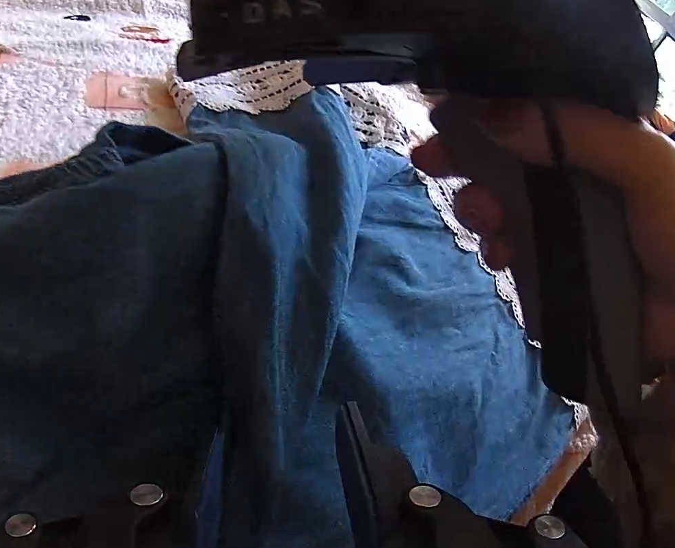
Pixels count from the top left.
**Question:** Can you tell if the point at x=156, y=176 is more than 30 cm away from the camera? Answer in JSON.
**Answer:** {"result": false}

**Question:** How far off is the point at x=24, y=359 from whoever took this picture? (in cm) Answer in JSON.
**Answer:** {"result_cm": 8.3}

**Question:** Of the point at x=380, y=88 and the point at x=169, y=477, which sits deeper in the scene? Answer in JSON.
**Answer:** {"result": "point at x=380, y=88"}

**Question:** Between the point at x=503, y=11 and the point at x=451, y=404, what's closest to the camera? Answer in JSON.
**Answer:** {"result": "point at x=503, y=11"}

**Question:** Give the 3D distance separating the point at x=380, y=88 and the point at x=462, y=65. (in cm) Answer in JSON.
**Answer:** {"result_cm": 34.6}

